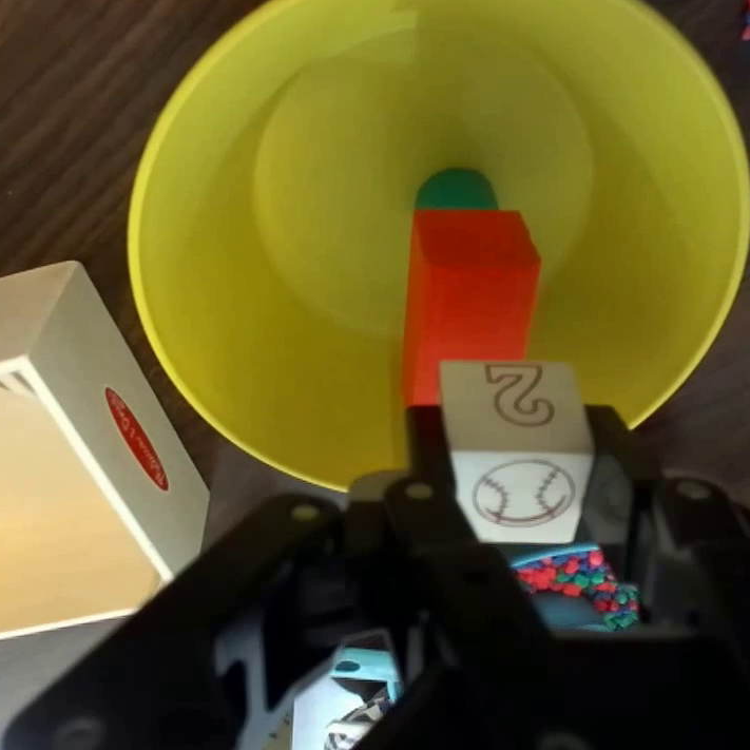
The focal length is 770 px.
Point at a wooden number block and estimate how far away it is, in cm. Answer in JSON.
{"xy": [518, 435], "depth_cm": 15.2}
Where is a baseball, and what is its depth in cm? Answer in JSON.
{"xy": [523, 489], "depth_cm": 15.4}
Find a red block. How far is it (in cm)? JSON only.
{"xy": [472, 250], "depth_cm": 19.3}
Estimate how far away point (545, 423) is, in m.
0.15
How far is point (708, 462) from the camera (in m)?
0.36
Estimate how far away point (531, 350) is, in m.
0.29
